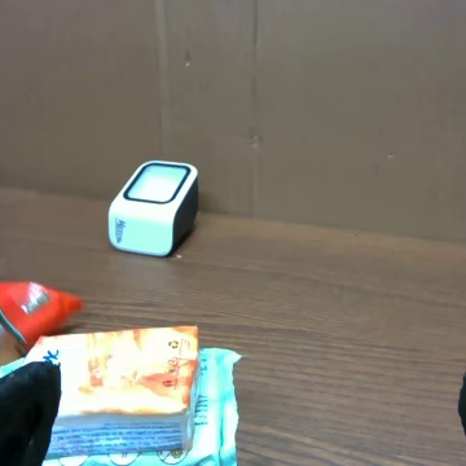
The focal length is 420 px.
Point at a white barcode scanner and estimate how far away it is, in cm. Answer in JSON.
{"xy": [154, 206], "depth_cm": 52.2}
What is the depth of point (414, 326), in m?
0.419
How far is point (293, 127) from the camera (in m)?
0.590
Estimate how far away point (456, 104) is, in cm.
52.6
